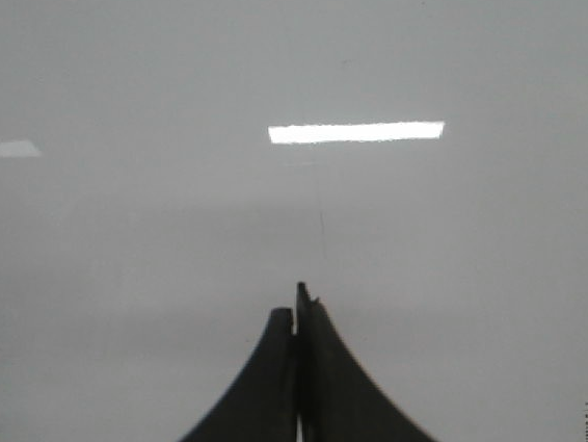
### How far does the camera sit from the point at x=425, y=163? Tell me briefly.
Its depth is about 305 millimetres.

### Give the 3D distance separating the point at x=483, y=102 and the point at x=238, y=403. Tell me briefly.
270 millimetres

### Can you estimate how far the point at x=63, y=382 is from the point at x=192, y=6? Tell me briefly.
That's roughly 255 millimetres.

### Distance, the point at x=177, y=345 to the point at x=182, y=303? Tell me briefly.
Approximately 28 millimetres.

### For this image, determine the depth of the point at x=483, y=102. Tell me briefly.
Estimated at 299 millimetres.

